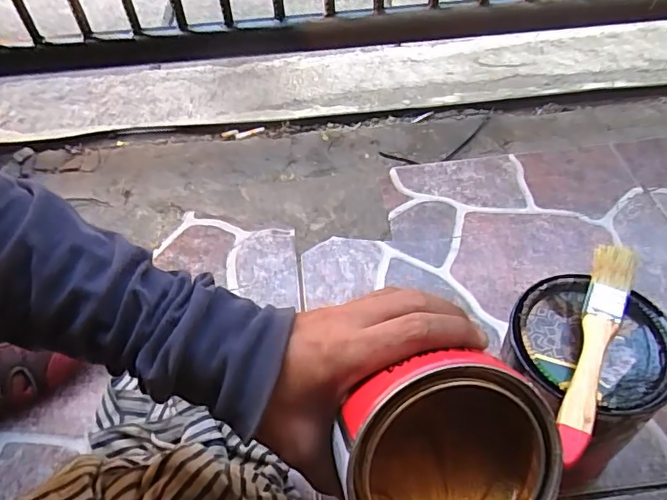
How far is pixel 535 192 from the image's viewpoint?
622mm

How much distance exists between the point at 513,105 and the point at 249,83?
1.728 feet

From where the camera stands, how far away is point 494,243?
0.571m

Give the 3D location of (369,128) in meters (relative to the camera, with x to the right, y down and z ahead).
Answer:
(0.053, -0.180, 0.775)

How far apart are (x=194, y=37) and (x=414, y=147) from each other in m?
0.328

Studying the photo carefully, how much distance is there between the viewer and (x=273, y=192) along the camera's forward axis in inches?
25.93

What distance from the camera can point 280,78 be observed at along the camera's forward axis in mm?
1064

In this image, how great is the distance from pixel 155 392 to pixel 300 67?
3.137 ft

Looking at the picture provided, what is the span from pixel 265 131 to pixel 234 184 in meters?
0.107

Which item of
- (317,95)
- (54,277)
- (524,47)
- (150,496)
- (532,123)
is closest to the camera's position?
(54,277)

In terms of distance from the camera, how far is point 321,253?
56.7 cm

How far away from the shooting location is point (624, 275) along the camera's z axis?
13.60 inches

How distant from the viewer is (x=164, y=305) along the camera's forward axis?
0.268m

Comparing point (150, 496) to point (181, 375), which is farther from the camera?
point (150, 496)

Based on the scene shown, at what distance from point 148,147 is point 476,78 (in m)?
0.604

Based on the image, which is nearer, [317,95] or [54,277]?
[54,277]

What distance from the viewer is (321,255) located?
566mm

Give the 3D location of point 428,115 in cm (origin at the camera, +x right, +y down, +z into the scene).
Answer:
(14.2, -20.2, 78.5)

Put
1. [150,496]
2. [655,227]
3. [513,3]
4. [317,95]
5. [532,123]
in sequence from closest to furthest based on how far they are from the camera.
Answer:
[150,496], [655,227], [513,3], [532,123], [317,95]

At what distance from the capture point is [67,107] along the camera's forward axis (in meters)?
1.016

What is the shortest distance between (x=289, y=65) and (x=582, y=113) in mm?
614

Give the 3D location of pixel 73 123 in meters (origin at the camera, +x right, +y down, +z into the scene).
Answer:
(-0.477, -0.231, 0.956)

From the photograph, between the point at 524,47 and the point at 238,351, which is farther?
the point at 524,47
